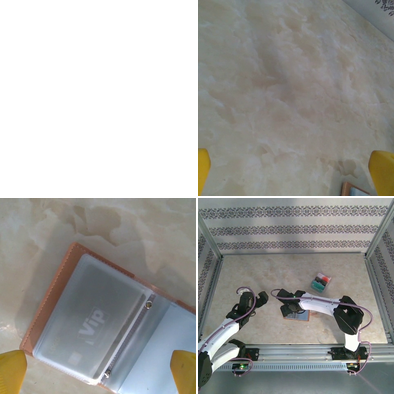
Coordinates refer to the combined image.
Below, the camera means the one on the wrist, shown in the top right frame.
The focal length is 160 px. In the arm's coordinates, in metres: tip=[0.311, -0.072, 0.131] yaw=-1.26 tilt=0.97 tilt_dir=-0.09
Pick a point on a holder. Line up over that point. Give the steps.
Holder: at (352, 190)
Going straight down, the gripper lands at: (238, 162)
Gap right in the image ≈ 0.171 m
Gap up in the image ≈ -0.035 m
Image right, in the arm's axes = (cos(yaw), sin(yaw)) = (cos(-1.26), sin(-1.26)) = (0.306, -0.952)
Image up, in the arm's axes = (-sin(yaw), cos(yaw)) = (0.952, 0.306)
Move = gap right · image right + gap up · image up = 0.171 · (0.306, -0.952) + (-0.035) · (0.952, 0.306) = (0.019, -0.174) m
Target = tip + move = (0.311, -0.072) + (0.019, -0.174) = (0.330, -0.246) m
Length of the move = √(0.019² + (-0.174)²) = 0.175 m
Lined up already (within 0.02 m)? 0.175 ≥ 0.02, so no
